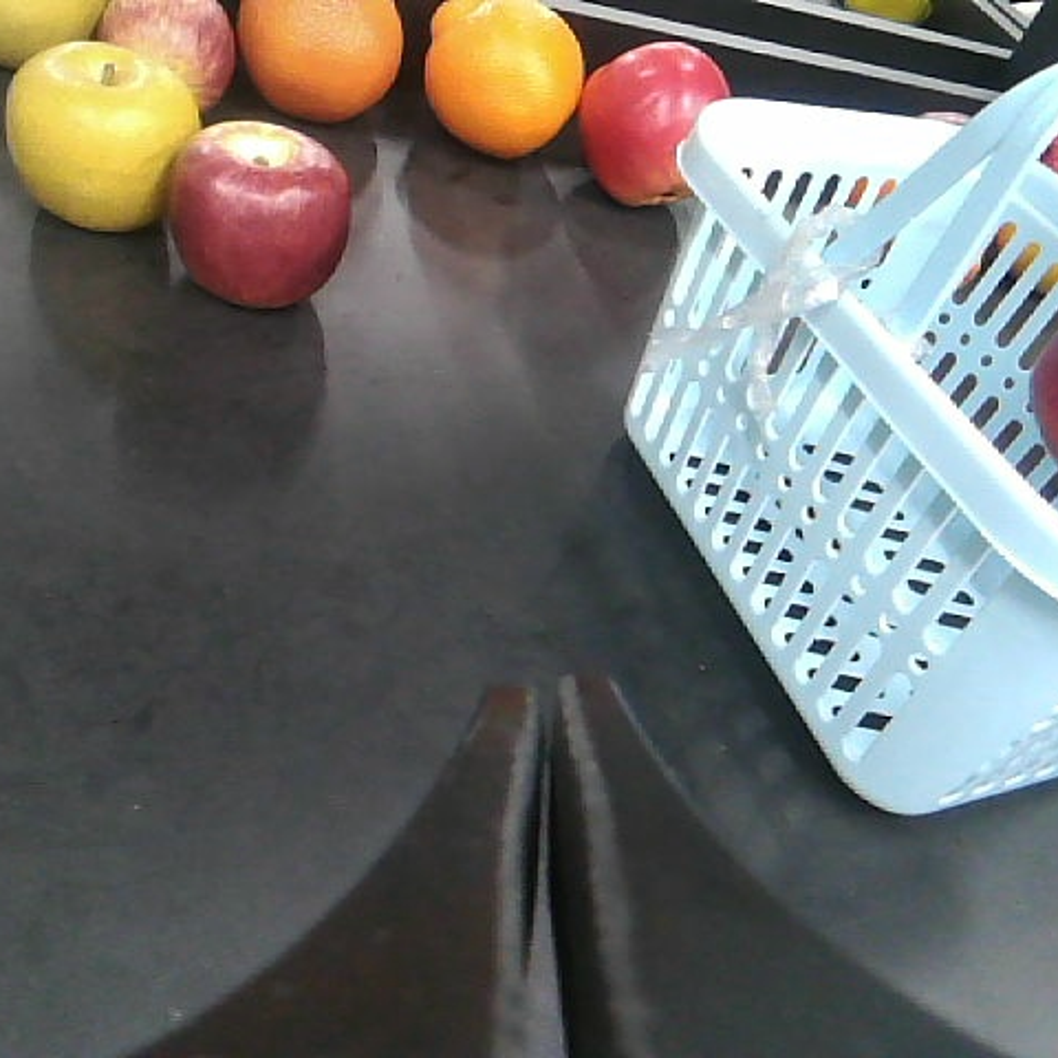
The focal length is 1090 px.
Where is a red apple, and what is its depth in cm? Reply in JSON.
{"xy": [258, 192], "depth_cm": 46.6}
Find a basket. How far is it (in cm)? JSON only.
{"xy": [975, 633], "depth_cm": 33.6}
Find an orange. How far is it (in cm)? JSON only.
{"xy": [318, 56], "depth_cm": 61.0}
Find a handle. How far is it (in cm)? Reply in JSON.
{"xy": [1003, 142], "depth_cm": 30.2}
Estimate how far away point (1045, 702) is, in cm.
33.9
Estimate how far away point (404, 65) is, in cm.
72.0
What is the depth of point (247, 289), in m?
0.49
